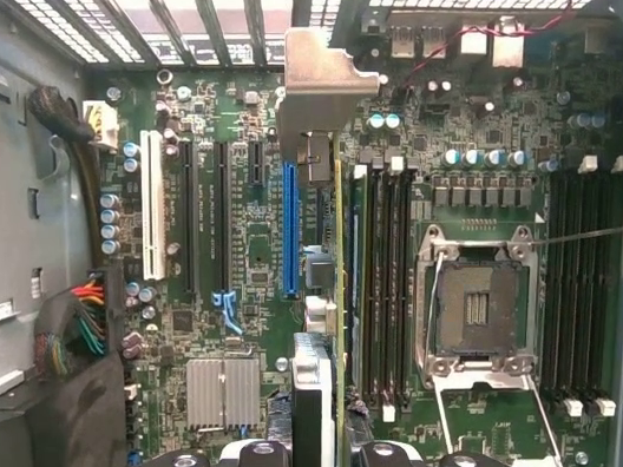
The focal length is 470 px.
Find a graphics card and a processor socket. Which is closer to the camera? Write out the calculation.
Graphics card: at (314, 396), depth ≈ 12.5 cm
Processor socket: at (477, 296), depth ≈ 28.8 cm
Comparison: 12.5 < 28.8
Closer: graphics card
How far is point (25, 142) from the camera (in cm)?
21.5
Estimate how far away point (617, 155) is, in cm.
28.2
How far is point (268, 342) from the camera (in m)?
0.290
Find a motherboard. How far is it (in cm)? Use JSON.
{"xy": [211, 148], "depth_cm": 27.9}
